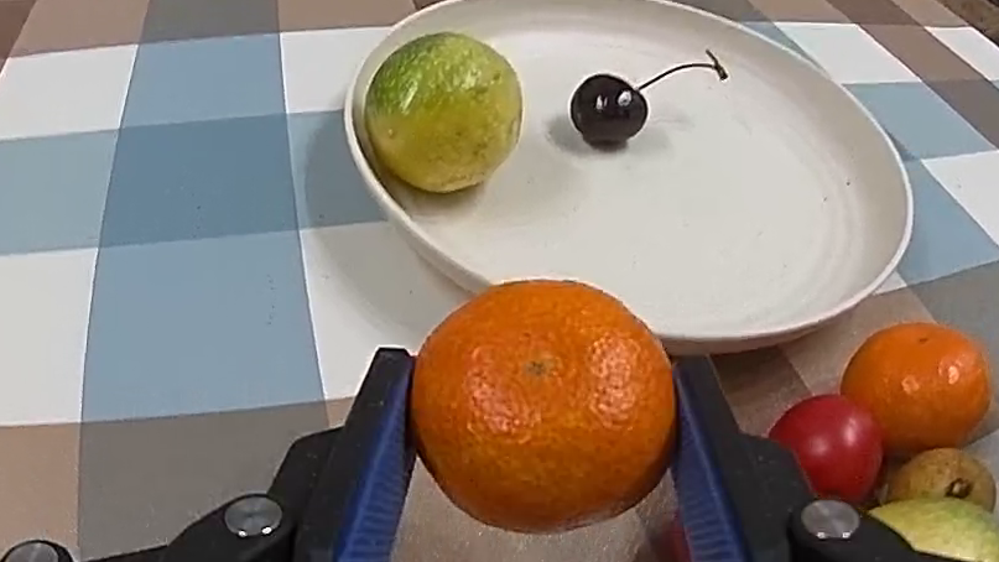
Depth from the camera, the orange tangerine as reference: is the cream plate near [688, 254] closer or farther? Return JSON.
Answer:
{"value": "farther"}
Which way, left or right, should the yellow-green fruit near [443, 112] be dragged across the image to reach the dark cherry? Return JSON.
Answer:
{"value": "right"}
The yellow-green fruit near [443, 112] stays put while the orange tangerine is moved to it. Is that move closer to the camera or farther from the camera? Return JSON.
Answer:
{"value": "farther"}
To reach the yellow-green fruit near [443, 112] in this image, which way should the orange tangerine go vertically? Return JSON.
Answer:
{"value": "up"}
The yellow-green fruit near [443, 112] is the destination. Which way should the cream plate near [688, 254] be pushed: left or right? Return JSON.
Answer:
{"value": "left"}
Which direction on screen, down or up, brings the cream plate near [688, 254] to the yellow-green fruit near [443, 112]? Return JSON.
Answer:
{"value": "up"}
